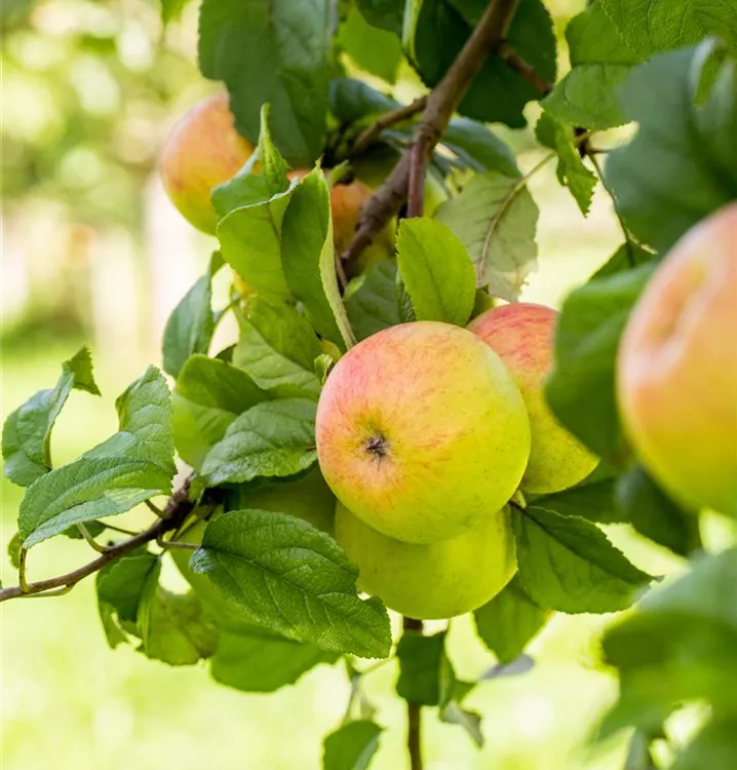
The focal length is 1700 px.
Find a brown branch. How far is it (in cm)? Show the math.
Position in the image: (387, 123)
Edge pixels: (351, 150), (426, 97)
Apparent size = √((426 − 351)² + (150 − 97)²) = 92 px
Physical size ≈ 4.0 cm
Distance from the camera = focal length × physical size / apparent size = 1700 × 4.0 / 92 = 73.9 cm
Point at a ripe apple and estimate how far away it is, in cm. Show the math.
Position in the image: (421, 432)
Edge pixels: (394, 328), (450, 537)
Apparent size = √((450 − 394)² + (537 − 328)²) = 216 px
Physical size ≈ 6.8 cm
Distance from the camera = focal length × physical size / apparent size = 1700 × 6.8 / 216 = 53.5 cm
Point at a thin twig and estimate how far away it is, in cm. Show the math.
Position in the image: (416, 181)
Edge pixels: (415, 216), (418, 142)
Apparent size = √((418 − 415)² + (216 − 142)²) = 74 px
Physical size ≈ 2.9 cm
Distance from the camera = focal length × physical size / apparent size = 1700 × 2.9 / 74 = 66.6 cm
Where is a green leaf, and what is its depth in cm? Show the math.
Position in the image: (293, 582)
Edge pixels: (208, 527), (389, 646)
Apparent size = √((389 − 208)² + (646 − 527)²) = 217 px
Physical size ≈ 7.3 cm
Distance from the camera = focal length × physical size / apparent size = 1700 × 7.3 / 217 = 57.2 cm
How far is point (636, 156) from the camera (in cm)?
40.8
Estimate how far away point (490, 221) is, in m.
0.723
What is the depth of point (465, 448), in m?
0.525
